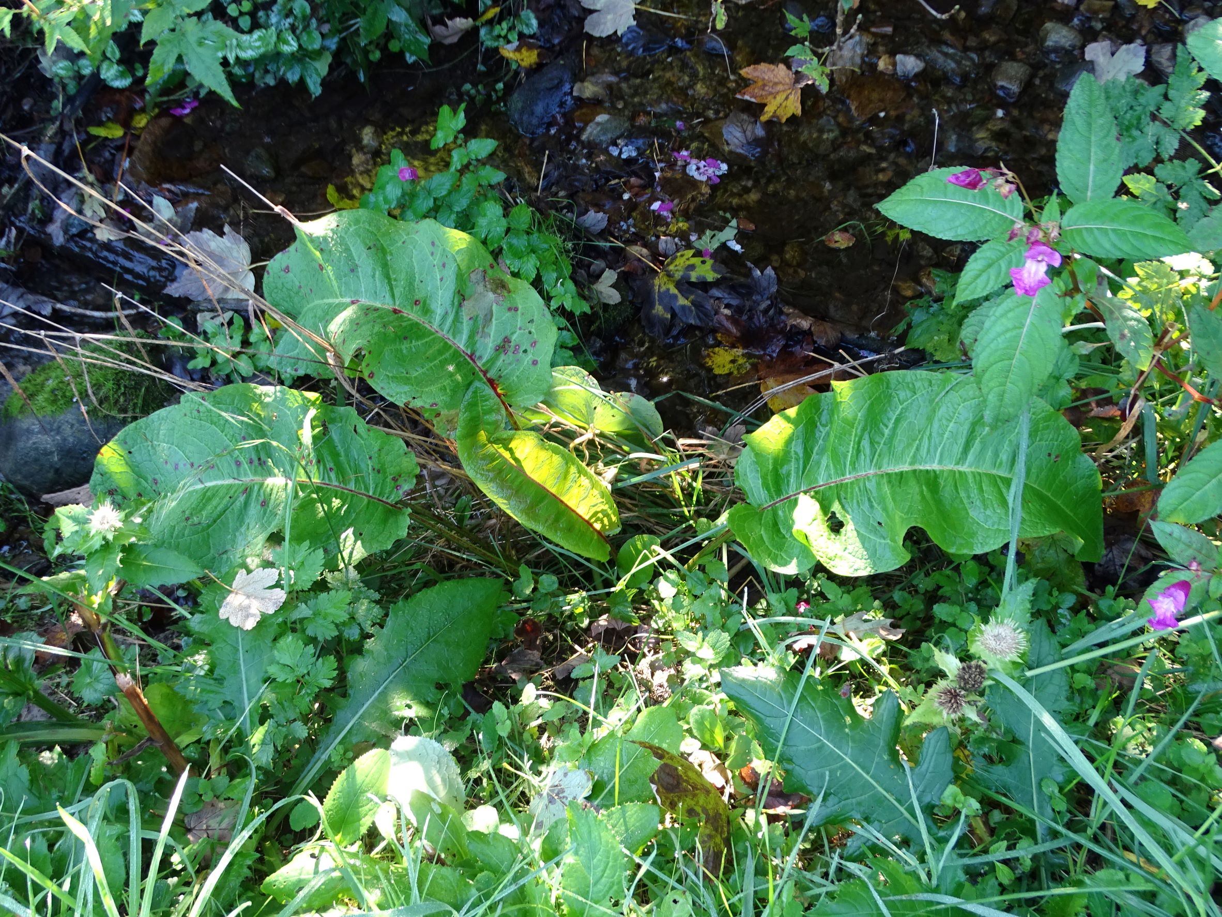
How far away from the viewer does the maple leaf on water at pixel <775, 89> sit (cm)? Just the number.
114.8
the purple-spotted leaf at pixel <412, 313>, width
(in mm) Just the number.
158
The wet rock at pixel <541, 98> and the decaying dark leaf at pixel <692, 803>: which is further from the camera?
wet rock
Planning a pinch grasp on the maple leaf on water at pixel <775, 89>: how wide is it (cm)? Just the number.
8.4
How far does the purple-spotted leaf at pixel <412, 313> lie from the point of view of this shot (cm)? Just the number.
83.4
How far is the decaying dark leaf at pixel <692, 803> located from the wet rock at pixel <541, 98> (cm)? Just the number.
88.7
